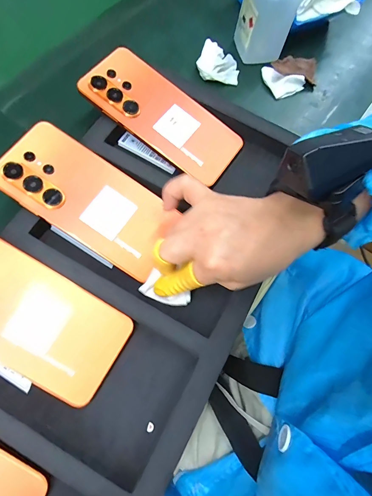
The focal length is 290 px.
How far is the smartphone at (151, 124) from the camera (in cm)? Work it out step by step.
Edge pixels: (94, 66), (227, 168)
Physical size across the view ≈ 17.6 cm
Size in pixels = √((227 − 94)² + (168 − 66)²) = 168 px
Depth = focal length × physical size / size in pixels = 290 × 17.6 / 168 = 30.4 cm
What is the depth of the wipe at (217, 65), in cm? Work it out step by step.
Edge pixels: (208, 38), (208, 80)
Physical size across the view ≈ 5.5 cm
Size in pixels = 80 − 38 = 42 px
Depth = focal length × physical size / size in pixels = 290 × 5.5 / 42 = 38.0 cm
